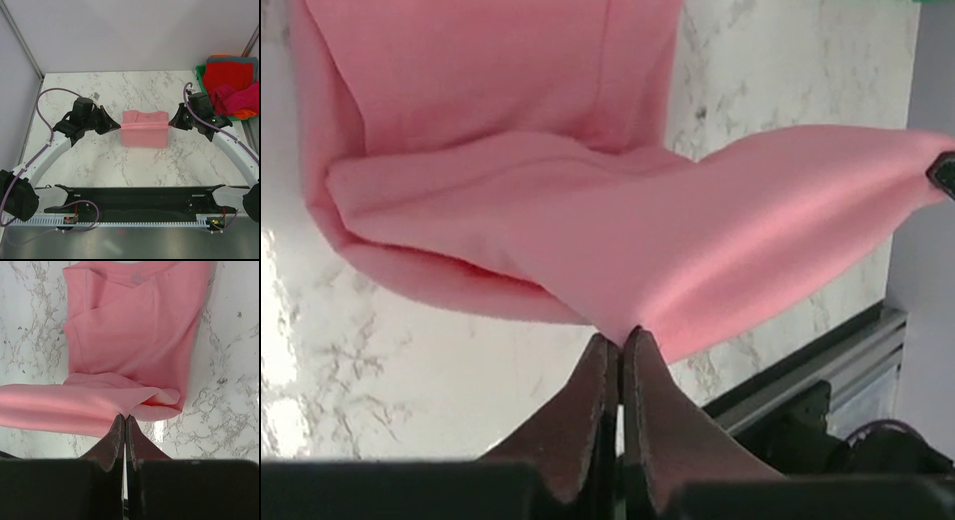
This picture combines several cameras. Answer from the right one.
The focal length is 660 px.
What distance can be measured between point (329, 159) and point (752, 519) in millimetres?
273

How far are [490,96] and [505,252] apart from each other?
14.2 centimetres

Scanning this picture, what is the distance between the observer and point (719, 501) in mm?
32

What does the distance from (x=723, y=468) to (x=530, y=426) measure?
0.028 meters

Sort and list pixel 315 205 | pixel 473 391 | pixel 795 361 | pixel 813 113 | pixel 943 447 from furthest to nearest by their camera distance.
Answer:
pixel 943 447 → pixel 795 361 → pixel 813 113 → pixel 473 391 → pixel 315 205

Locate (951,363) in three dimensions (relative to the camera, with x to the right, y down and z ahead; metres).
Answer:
(0.415, 0.125, 0.781)

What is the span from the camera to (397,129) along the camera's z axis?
0.951ft

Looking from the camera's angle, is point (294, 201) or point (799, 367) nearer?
point (294, 201)

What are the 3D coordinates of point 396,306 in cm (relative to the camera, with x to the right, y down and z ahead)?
(-9.9, 2.2, 31.2)

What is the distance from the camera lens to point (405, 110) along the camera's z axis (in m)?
0.291

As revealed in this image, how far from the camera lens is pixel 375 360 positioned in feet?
1.016

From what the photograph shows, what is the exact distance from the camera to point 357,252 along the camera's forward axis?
0.869ft

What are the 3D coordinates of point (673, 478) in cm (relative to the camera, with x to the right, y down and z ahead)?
(0.7, 2.3, 7.0)

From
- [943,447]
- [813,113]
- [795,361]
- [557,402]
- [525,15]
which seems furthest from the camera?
[943,447]

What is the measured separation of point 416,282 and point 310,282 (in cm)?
6.3

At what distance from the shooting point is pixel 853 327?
715 millimetres

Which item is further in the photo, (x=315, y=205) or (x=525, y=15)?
(x=525, y=15)

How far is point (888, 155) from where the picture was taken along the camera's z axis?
0.267 m

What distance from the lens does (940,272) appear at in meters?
0.762

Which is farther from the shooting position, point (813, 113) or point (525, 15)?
point (813, 113)

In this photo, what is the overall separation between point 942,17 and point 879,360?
39.1 cm

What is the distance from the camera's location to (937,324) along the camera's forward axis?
783 millimetres

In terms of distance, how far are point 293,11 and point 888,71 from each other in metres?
0.550
